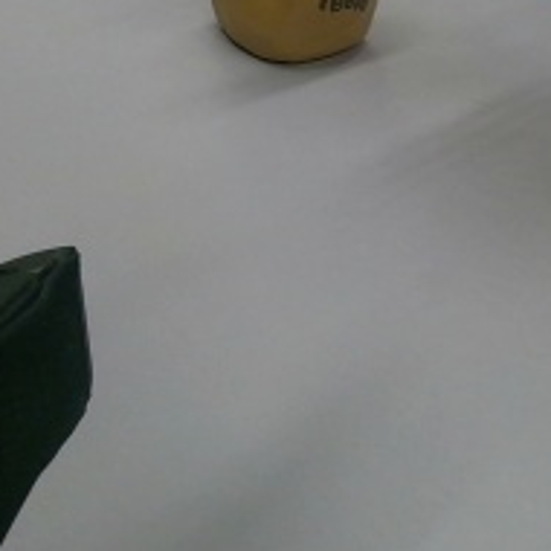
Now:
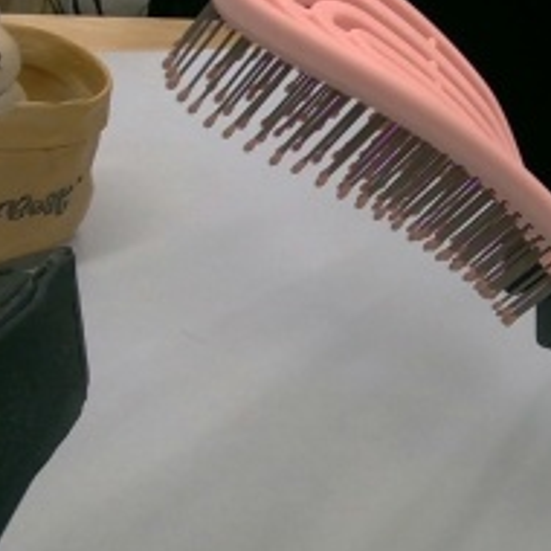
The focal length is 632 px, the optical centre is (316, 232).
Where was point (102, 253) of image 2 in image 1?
[389, 53]
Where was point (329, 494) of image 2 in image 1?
out of view
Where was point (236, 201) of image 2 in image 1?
[482, 14]
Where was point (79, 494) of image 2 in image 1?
[436, 195]
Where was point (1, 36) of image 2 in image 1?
out of view
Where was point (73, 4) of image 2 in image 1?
out of view
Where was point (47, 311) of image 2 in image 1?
on the gripper
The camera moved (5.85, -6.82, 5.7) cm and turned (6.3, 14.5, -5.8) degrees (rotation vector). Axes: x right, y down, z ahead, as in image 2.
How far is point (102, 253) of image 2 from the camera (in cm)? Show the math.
In image 1: (389, 53)
Lens distortion: small
Corrected for the turn = (389, 53) rotated by (-6.3, -14.5, 5.8) degrees = (242, 126)
Parallax in x = 242 - 102 = 140 px
Pixels from centre = 242 - 316 = -74 px
Depth = (focal length * move right - pixels from centre * move ahead) / parallax = (632 * 5.85 - (-74) * 5.7) / 140 = (3697.2 - (-421.8)) / 140 = 4119 / 140 = 29.4 cm
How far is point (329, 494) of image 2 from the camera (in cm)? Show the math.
In image 1: out of view, so can't triangulate
Depth: about 23.6 cm
